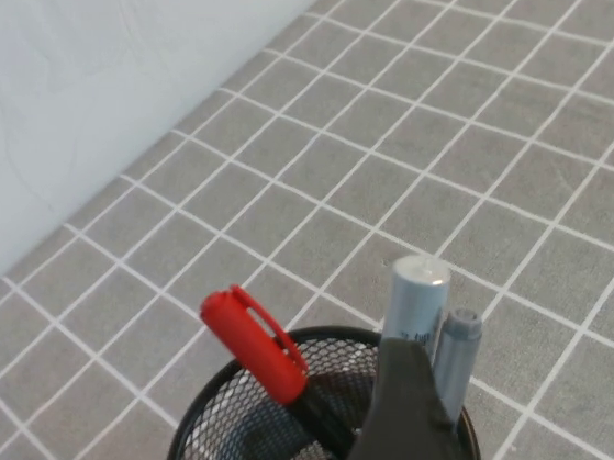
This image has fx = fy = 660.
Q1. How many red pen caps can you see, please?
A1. Just one.

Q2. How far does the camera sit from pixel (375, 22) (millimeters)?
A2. 499 mm

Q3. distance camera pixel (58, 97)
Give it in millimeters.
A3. 397 mm

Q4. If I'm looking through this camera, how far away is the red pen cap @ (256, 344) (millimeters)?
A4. 194 mm

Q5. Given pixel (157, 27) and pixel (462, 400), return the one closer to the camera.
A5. Pixel (462, 400)

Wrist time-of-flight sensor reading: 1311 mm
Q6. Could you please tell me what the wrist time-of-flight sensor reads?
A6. The wrist time-of-flight sensor reads 1311 mm.

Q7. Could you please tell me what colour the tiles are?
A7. The tiles are grey.

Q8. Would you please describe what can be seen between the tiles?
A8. Pale, whitish lines.

